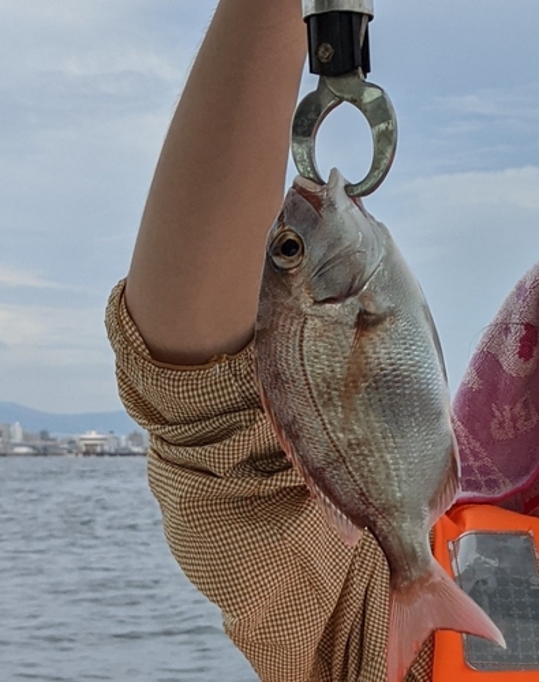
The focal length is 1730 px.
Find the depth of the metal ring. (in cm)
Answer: 80.7 cm
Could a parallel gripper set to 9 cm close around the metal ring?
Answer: yes
